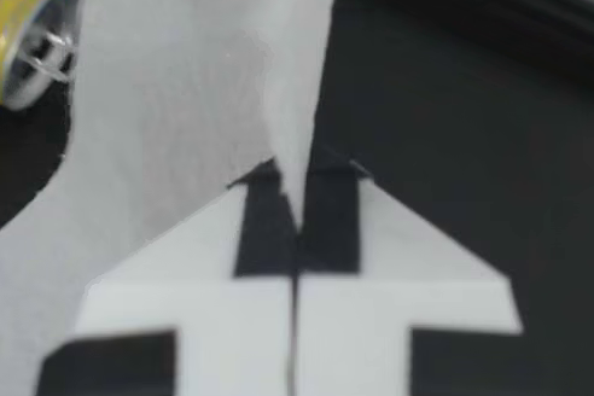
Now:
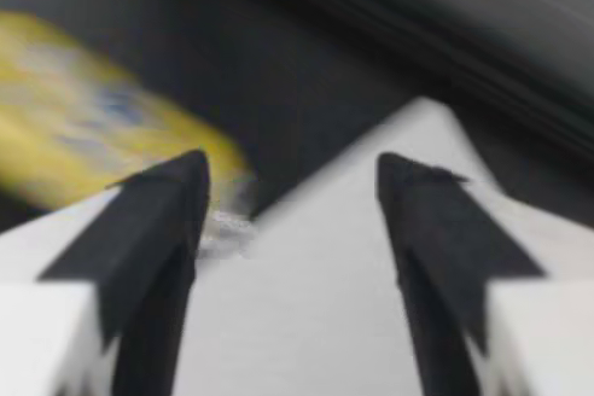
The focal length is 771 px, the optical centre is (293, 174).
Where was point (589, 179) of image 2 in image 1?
[448, 18]
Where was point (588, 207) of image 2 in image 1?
[450, 41]
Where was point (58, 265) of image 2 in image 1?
on the gripper
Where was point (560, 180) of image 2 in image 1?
[421, 20]
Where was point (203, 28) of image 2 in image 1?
out of view
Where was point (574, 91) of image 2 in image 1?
out of view
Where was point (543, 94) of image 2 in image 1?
out of view
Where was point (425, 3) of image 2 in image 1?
out of view
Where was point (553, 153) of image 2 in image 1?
out of view
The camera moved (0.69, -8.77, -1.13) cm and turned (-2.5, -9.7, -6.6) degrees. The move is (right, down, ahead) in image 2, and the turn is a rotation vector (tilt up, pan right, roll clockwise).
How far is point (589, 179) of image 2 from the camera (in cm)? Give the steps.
Same point in image 1: (448, 18)
Lens distortion: small
Corrected for the turn = (448, 18) rotated by (2.5, 9.7, 6.6) degrees = (612, 1)
Shift in y = 1 − 179 = -178 px
Pixels from centre = 1 − 174 = -173 px
Depth = (focal length × move down − pixels from centre × move ahead) ÷ shift = (771 × (-8.77) − (-173) × (-1.13)) ÷ (-178) = (-6761.67 − 195.49) ÷ (-178) = -6957.16 ÷ (-178) = 39.1 cm
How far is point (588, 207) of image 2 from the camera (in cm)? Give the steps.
Same point in image 1: (450, 41)
Lens distortion: small
Corrected for the turn = (450, 41) rotated by (2.5, 9.7, 6.6) degrees = (611, 26)
Shift in y = 26 − 207 = -181 px
Pixels from centre = 26 − 174 = -148 px
Depth = (focal length × move down − pixels from centre × move ahead) ÷ shift = (771 × (-8.77) − (-148) × (-1.13)) ÷ (-181) = (-6761.67 − 167.24) ÷ (-181) = -6928.91 ÷ (-181) = 38.3 cm
